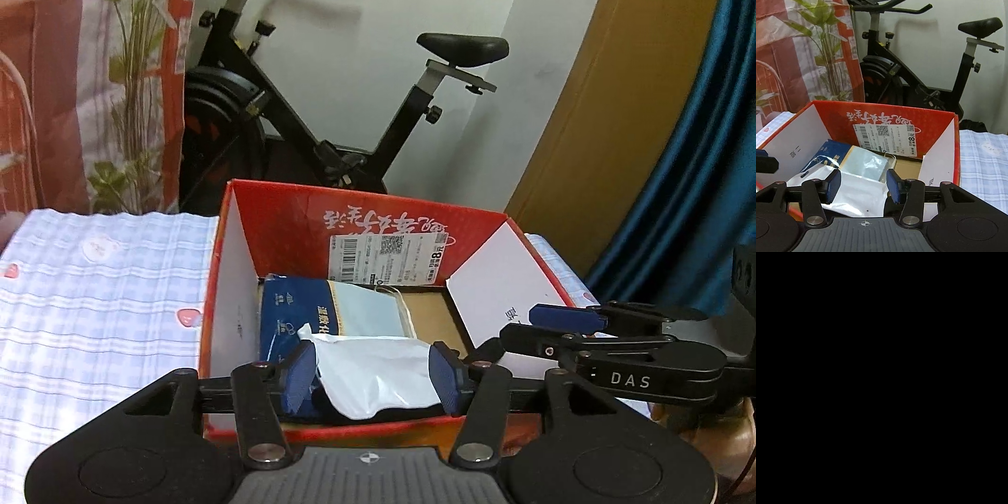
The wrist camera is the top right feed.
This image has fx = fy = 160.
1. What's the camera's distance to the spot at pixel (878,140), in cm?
It's about 33.9 cm away.
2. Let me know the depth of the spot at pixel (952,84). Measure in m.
1.081 m or so.
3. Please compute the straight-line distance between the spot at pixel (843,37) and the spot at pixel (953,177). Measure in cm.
Somewhere around 89.1 cm.
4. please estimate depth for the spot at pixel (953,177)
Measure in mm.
It's about 164 mm away.
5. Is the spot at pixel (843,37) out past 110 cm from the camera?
No
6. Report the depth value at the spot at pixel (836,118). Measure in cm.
The camera is 35.0 cm from the spot at pixel (836,118).
